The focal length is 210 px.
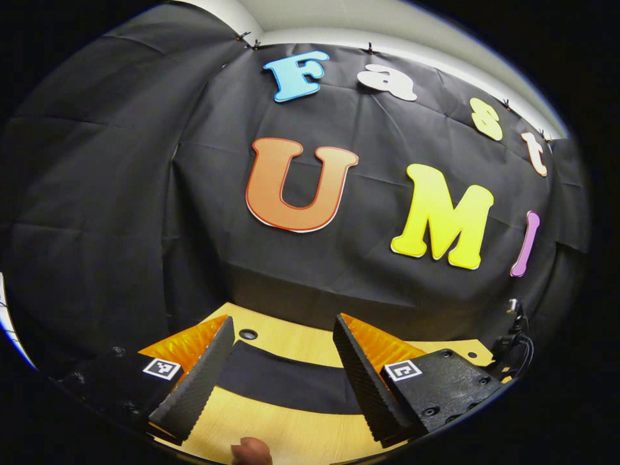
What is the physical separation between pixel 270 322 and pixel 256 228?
33.5 cm

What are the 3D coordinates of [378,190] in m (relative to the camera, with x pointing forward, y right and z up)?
(0.534, 0.190, 0.129)

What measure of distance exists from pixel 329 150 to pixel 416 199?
0.29 metres

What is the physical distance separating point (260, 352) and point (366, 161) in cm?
63.2

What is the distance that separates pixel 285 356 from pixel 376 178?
1.901 feet

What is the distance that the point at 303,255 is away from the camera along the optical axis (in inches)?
21.96

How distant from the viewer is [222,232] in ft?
1.87

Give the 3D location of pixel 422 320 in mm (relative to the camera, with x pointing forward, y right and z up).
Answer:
(547, 373, -317)

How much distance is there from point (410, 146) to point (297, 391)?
760mm

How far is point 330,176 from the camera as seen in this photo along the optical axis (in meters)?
0.54

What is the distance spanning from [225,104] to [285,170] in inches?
14.28

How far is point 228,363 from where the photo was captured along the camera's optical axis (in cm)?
33.9

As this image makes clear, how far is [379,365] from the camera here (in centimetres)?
7.3

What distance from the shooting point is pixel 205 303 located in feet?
2.06

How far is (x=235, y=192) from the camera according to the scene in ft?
1.84

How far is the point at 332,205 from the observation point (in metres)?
0.55

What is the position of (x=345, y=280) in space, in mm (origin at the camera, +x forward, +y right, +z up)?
(552, 101, -150)

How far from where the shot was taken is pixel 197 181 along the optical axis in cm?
55.3
